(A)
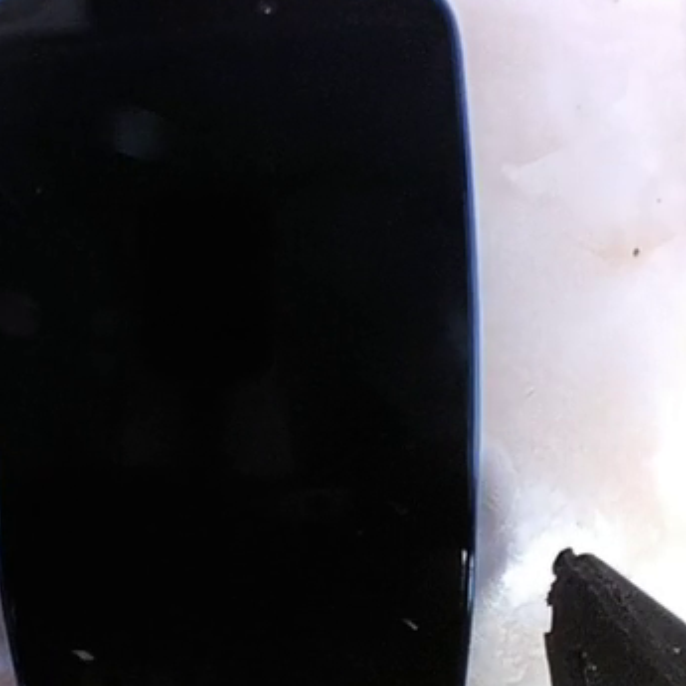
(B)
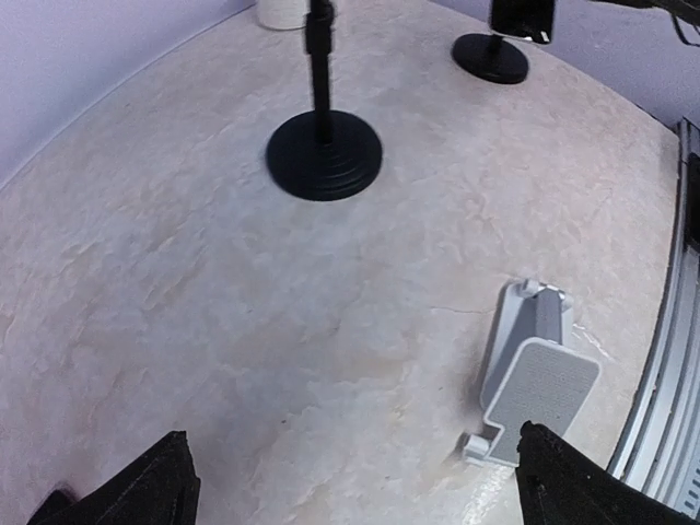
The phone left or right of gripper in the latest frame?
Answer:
right
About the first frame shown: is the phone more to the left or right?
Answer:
left
